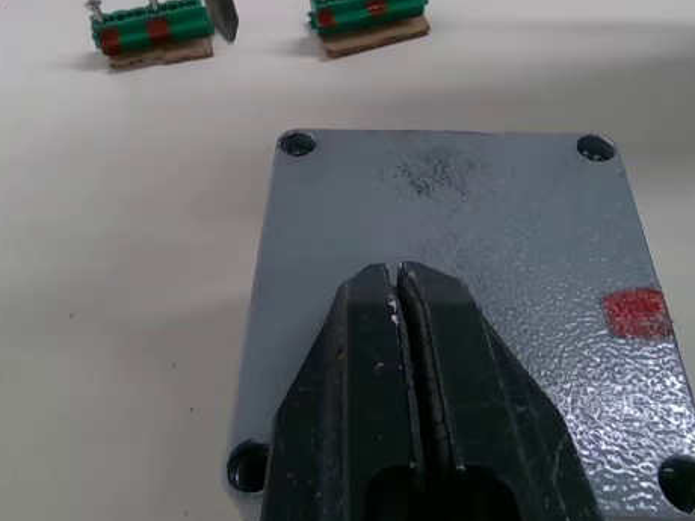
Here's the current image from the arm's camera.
What's the depth of the flat grey lid at pixel 525,277 in this frame, in centimeters? Roughly is fine. Tell me briefly. Depth: 11 cm.
Out of the surface at 408,419 and the surface at 642,278, which one is the farther away? Answer in a sentence. The surface at 642,278 is farther.
How far away does the surface at 464,397 sit from the point where this was shot, in centimeters? Roughly is fine. Tell me briefly. Looks like 7 cm.
Who's farther from the camera here, the surface at 283,339 or the surface at 215,55? Answer in a sentence. The farther one is the surface at 215,55.
Find the depth of the surface at 417,29. Measure in centimeters. Roughly is fine. Tell me briefly. Looks like 24 cm.
Report the point-to-point distance between the flat grey lid at pixel 525,277 and the surface at 408,419. Measure in centimeters. Roughly is fine. Answer in a sentence. It's about 5 cm.
How far would I have to move to get from the surface at 464,397 to the surface at 642,278 in a straight line, in centimeters? Roughly is fine. Answer in a sentence. My estimate is 6 cm.
For this image, determine the depth of the surface at 384,305. Measure in centimeters. Roughly is fine. Tell me briefly. 8 cm, roughly.
